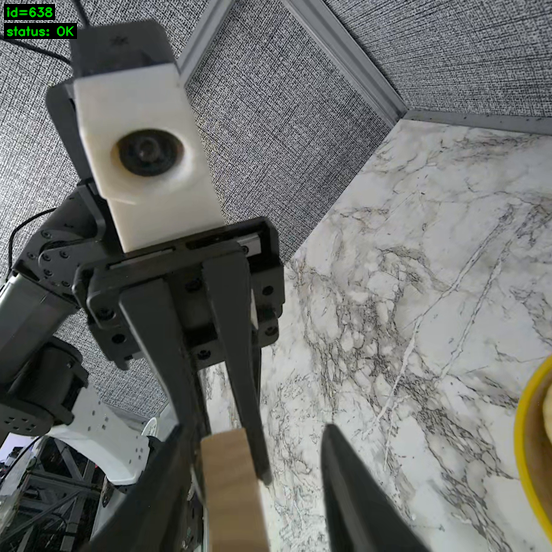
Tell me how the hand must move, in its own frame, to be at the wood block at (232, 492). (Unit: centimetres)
0.5 cm left, 0.2 cm down, 1.3 cm back
